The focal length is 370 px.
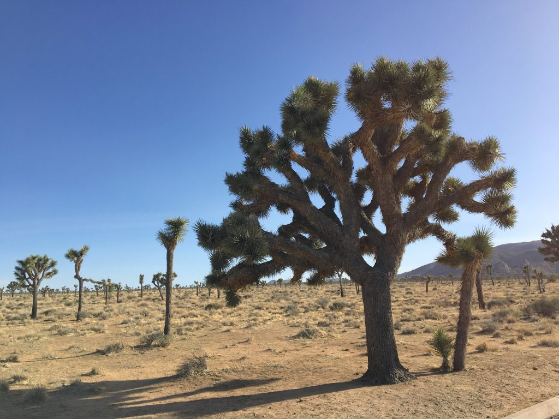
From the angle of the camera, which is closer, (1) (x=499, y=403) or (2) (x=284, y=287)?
(1) (x=499, y=403)

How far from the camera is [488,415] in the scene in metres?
6.72

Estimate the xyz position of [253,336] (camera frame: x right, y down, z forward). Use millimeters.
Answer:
(-1360, 6521, 19156)

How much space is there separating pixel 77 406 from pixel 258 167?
7.45 meters

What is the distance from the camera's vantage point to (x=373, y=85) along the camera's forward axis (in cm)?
923

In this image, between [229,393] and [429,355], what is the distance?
24.9 feet

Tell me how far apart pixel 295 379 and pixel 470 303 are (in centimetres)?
515

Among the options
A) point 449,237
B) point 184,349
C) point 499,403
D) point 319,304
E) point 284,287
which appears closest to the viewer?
point 499,403

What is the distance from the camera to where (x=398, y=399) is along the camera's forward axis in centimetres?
767

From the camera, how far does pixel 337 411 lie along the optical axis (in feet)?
23.4

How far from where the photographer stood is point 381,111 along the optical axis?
9305 mm

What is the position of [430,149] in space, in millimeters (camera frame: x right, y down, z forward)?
(4007, -1587, 9898)

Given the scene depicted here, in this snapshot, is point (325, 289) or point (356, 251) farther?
point (325, 289)

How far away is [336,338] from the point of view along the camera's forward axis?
17.7 m

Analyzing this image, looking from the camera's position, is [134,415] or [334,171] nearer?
[134,415]

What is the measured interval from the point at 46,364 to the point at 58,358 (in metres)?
1.29

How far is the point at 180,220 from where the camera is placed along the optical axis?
1872cm

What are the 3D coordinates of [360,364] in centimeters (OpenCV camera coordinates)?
(258, 493, 1188)

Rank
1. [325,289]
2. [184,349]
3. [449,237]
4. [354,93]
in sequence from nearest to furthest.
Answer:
1. [354,93]
2. [449,237]
3. [184,349]
4. [325,289]

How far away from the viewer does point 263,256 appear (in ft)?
28.3

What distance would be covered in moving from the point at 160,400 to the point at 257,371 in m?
3.51

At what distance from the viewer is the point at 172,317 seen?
27328 millimetres

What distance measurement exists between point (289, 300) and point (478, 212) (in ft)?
96.2
